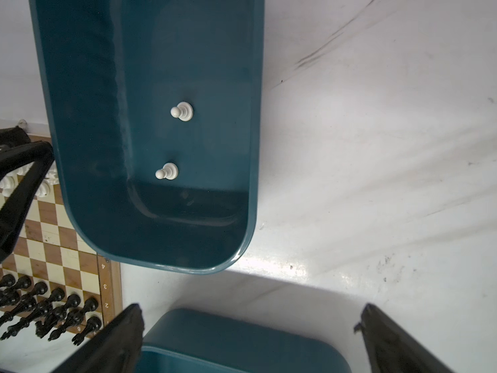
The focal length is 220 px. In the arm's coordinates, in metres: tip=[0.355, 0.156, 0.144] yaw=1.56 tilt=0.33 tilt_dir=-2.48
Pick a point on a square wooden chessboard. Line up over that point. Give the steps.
Square wooden chessboard: pixel (52, 256)
Where the gripper would land: (275, 215)
Offset right in the image ~ -0.270 m
Offset up in the image ~ -0.063 m
Image right, in the arm's axes = (cos(yaw), sin(yaw)) = (cos(1.56), sin(1.56)) = (0.011, 1.000)
Image up, in the arm's axes = (-sin(yaw), cos(yaw)) = (-1.000, 0.011)
Move = offset right * image right + offset up * image up = -0.270 * (0.011, 1.000) + (-0.063) * (-1.000, 0.011) = (0.060, -0.271) m
Goal = tip + move = (0.355, 0.156) + (0.060, -0.271) = (0.415, -0.115) m
Distance to move = sqrt(0.060**2 + (-0.271)**2) = 0.278 m
Lined up before moving (within 0.02 m)? 0.278 >= 0.02, so no
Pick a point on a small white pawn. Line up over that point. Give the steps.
Small white pawn: pixel (168, 172)
Where the gripper would land: (275, 215)
Offset right in the image ~ -0.106 m
Offset up in the image ~ 0.038 m
Image right, in the arm's axes = (cos(yaw), sin(yaw)) = (cos(1.56), sin(1.56)) = (0.011, 1.000)
Image up, in the arm's axes = (-sin(yaw), cos(yaw)) = (-1.000, 0.011)
Move = offset right * image right + offset up * image up = -0.106 * (0.011, 1.000) + 0.038 * (-1.000, 0.011) = (-0.039, -0.106) m
Goal = tip + move = (0.355, 0.156) + (-0.039, -0.106) = (0.316, 0.050) m
Distance to move = sqrt((-0.039)**2 + (-0.106)**2) = 0.113 m
Lined up before moving (within 0.02 m)? 0.113 >= 0.02, so no
